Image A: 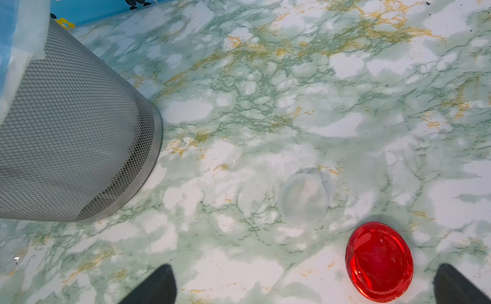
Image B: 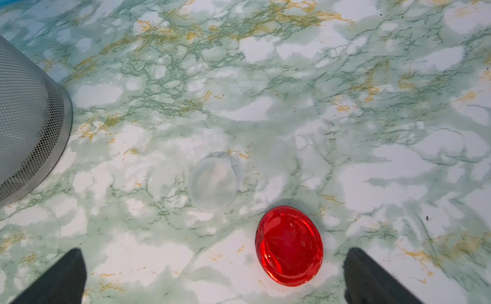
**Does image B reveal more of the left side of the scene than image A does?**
No.

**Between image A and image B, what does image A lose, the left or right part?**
Right.

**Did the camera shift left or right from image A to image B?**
Right.

